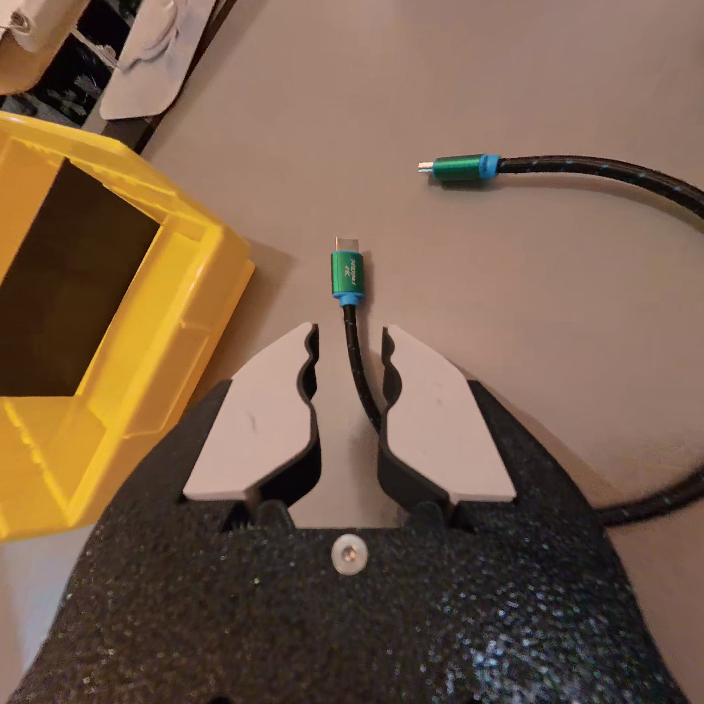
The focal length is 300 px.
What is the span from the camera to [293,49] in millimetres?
256

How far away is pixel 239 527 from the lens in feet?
0.204

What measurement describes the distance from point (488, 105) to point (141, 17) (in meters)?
0.495

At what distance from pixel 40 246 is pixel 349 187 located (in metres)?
0.234

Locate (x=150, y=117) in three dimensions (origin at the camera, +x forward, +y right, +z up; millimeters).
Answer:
(335, -229, 265)

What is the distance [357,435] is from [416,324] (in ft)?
0.237

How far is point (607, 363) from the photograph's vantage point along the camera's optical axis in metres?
0.129

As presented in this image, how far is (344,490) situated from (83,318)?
274mm

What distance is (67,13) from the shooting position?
0.240 m

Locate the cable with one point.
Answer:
(356,365)

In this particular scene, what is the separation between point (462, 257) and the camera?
0.164m

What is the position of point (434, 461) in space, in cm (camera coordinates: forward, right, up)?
(6.9, 1.9, -2.5)

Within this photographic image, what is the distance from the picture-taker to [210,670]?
0.125 feet

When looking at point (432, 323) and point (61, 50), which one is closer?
point (432, 323)

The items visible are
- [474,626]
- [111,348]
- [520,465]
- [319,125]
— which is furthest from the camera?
[111,348]

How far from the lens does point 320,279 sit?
200mm

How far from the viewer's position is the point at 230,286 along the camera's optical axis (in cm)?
19.3

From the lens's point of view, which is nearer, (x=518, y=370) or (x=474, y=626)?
(x=474, y=626)
